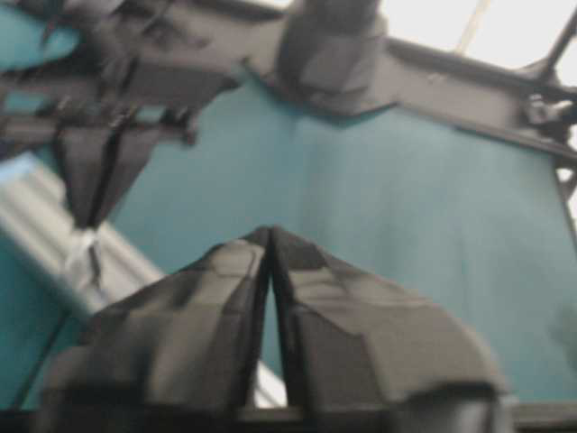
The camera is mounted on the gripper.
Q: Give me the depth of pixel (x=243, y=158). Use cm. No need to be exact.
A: Its depth is about 61 centimeters.
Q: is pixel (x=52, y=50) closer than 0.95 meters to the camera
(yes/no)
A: Yes.
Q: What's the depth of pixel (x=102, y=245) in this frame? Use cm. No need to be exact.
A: It's roughly 45 centimeters from the lens.
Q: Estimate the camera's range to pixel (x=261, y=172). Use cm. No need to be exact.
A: The camera is 60 centimeters from pixel (x=261, y=172).
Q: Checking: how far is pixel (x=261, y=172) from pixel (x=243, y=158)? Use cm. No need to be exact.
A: That's roughly 3 centimeters.
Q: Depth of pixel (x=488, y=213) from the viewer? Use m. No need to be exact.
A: 0.64 meters.
